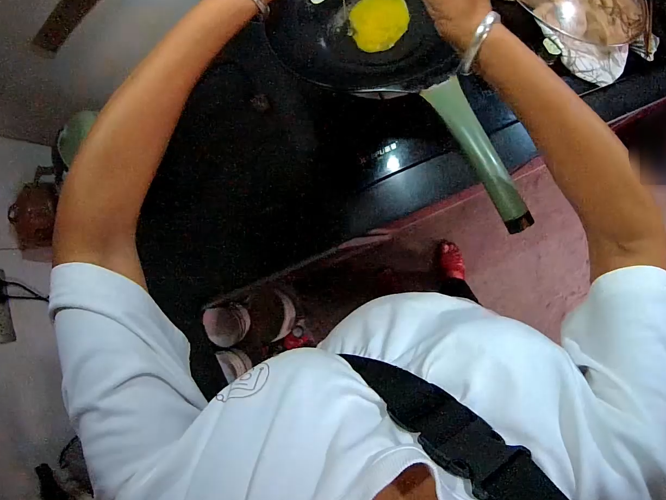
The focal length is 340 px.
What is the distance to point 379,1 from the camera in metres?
0.423

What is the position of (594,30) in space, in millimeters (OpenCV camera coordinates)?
(442, -381, 349)

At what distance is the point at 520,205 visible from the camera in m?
0.299

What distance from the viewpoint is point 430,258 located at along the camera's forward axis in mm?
1240

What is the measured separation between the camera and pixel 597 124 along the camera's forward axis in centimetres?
16.8

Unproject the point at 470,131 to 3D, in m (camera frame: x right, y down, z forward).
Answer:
(0.146, -0.128, 0.322)

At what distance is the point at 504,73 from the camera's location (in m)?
0.190

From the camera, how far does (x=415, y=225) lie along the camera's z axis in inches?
48.03

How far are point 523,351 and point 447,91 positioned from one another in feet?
0.948

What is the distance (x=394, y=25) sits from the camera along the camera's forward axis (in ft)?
1.400

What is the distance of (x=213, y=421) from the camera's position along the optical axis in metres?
0.186

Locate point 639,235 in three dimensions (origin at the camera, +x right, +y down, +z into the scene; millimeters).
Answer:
(225, -6, 170)

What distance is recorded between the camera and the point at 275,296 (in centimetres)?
106.5
